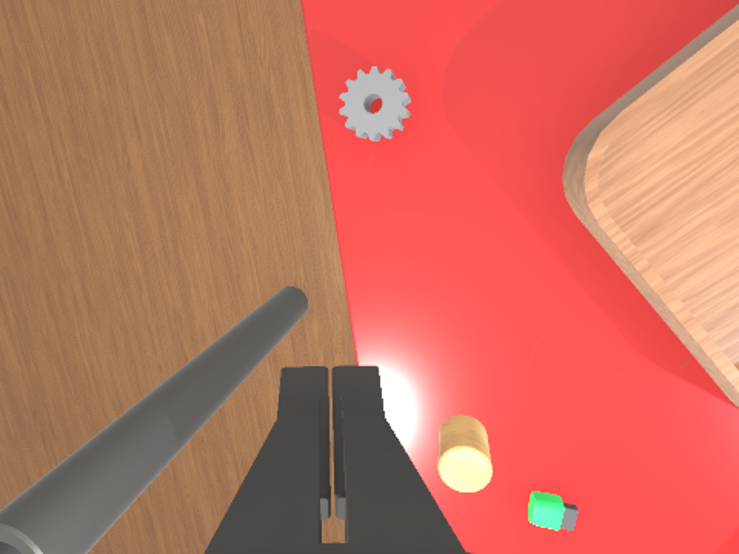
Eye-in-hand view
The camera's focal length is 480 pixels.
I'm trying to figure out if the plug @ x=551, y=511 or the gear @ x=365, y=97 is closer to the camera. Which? The gear
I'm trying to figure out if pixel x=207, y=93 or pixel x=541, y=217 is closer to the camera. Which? Pixel x=541, y=217
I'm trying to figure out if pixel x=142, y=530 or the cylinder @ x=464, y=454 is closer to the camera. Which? The cylinder @ x=464, y=454
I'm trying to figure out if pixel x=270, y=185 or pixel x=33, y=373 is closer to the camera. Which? Pixel x=270, y=185
